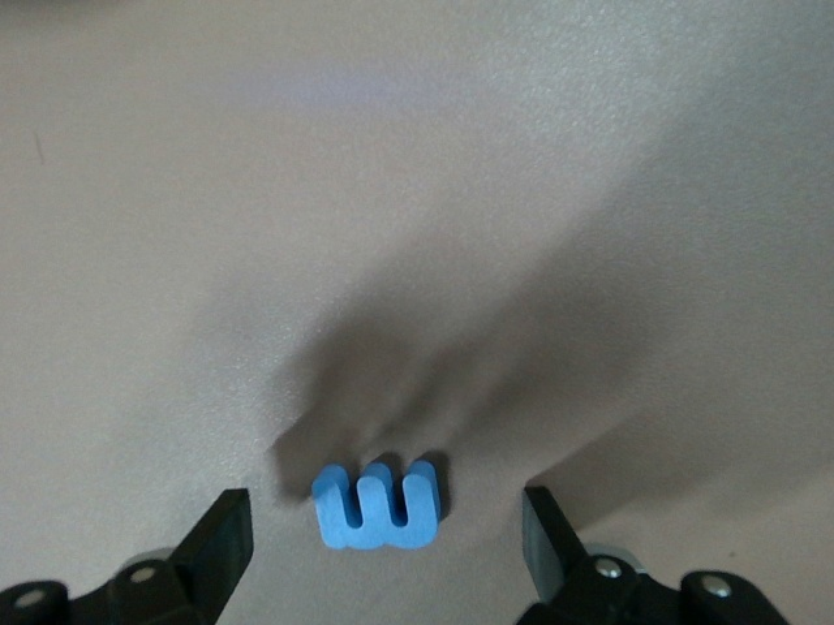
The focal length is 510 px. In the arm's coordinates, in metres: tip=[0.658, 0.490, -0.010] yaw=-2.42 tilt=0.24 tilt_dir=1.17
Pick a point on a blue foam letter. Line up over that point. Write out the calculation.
Blue foam letter: at (378, 507)
Going straight down, the gripper lands at: (386, 497)
Gap right in the picture ≈ 0.002 m
Gap up in the picture ≈ 0.009 m
Picture right, in the arm's axes = (cos(yaw), sin(yaw)) = (cos(-2.42), sin(-2.42)) = (-0.751, -0.661)
Picture up, in the arm's axes = (-sin(yaw), cos(yaw)) = (0.661, -0.751)
Move = gap right * picture right + gap up * picture up = 0.002 * (-0.751, -0.661) + 0.009 * (0.661, -0.751) = (0.004, -0.008) m
Goal = tip + move = (0.658, 0.490) + (0.004, -0.008) = (0.662, 0.482) m
Length of the move = sqrt(0.004^2 + (-0.008)^2) = 0.009 m
Lined up before moving (within 0.02 m)? 0.009 < 0.02, so yes
